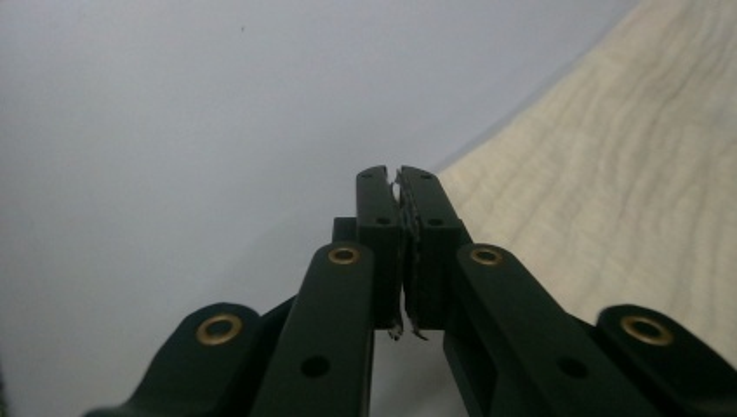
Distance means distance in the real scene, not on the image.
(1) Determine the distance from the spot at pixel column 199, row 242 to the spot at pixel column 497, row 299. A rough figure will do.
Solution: about 118 millimeters
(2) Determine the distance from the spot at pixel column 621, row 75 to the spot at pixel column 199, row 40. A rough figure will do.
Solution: about 225 millimeters
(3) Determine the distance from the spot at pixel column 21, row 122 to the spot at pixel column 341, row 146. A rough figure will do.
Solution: about 156 millimeters
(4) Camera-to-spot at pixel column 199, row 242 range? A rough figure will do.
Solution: about 144 millimeters
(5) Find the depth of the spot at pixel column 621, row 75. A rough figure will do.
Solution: about 187 millimeters
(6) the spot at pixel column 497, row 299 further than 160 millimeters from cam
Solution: nope
